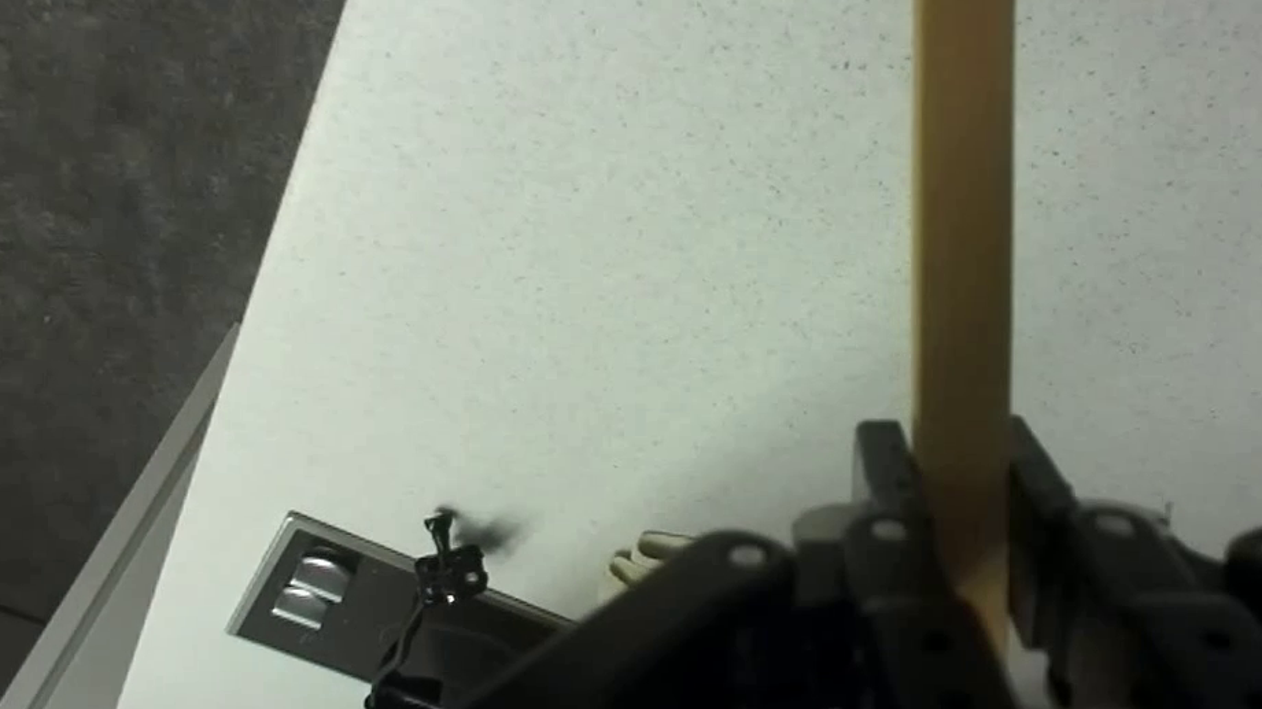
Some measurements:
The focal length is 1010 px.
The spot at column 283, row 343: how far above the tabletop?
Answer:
It's 0.0 cm up.
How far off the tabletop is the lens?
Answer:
The camera is at 30.9 cm.
